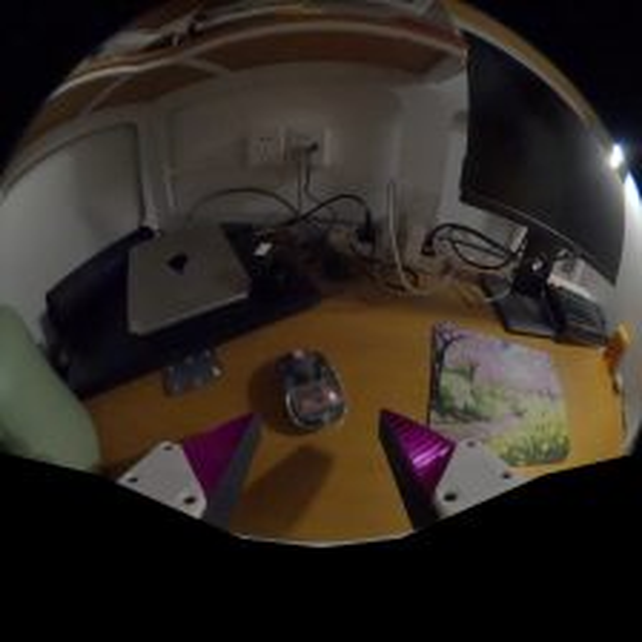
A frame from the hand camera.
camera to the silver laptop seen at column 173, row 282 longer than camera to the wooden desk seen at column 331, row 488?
yes

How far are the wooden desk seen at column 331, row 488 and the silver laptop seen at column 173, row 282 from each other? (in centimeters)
32.5 centimeters

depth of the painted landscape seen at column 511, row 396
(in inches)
9.8 inches

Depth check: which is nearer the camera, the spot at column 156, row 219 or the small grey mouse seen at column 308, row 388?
the small grey mouse seen at column 308, row 388

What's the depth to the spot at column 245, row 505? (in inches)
6.4 inches

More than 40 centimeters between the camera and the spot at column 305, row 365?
no

